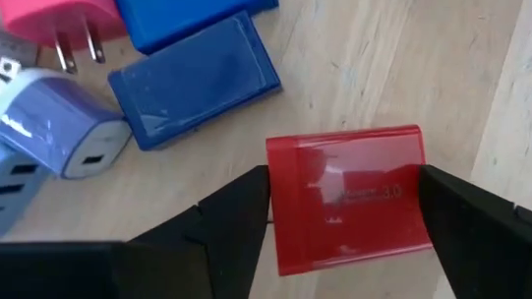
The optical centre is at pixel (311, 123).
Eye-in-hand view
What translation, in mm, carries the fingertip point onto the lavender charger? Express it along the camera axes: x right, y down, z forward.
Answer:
[-91, -17, -10]
